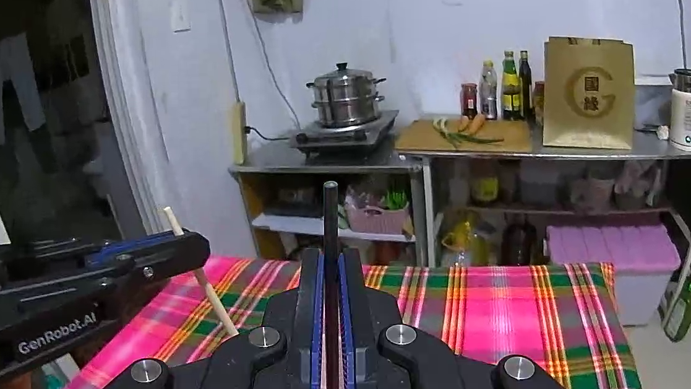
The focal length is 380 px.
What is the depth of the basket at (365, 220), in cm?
135.0
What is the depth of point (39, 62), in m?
2.161
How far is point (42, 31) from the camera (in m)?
2.138
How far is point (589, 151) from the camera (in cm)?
92.5
